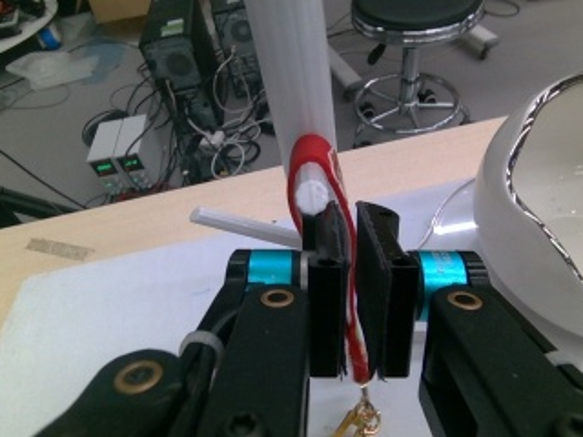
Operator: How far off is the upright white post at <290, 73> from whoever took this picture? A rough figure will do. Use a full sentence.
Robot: The upright white post at <290, 73> lies at roughly 109 mm from the camera.
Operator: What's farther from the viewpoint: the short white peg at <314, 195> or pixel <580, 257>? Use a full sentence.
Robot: Between the short white peg at <314, 195> and pixel <580, 257>, the greater distance from the camera belongs to pixel <580, 257>.
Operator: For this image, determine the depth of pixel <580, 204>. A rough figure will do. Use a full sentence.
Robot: The depth of pixel <580, 204> is 219 mm.
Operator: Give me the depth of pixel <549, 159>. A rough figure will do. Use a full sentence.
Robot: The camera sees pixel <549, 159> at a depth of 214 mm.
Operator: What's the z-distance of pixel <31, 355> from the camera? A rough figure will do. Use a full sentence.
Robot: From the viewpoint of this photo, pixel <31, 355> is 258 mm away.
